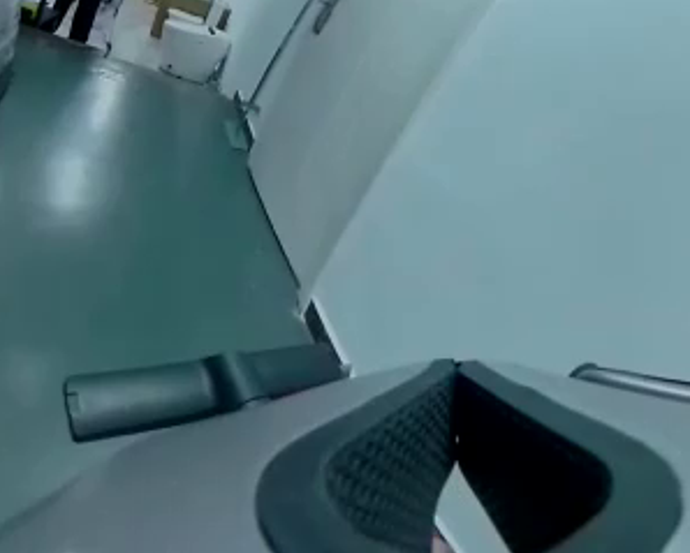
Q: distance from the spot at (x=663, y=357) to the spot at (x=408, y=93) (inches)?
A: approx. 35.6 inches
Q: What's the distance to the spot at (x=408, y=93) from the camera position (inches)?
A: approx. 35.7 inches
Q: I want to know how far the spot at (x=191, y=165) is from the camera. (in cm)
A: approx. 176.6 centimeters
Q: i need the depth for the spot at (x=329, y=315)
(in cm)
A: approx. 120.2 centimeters
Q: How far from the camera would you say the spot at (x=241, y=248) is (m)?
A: approx. 1.481 meters
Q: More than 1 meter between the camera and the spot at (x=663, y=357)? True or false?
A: false
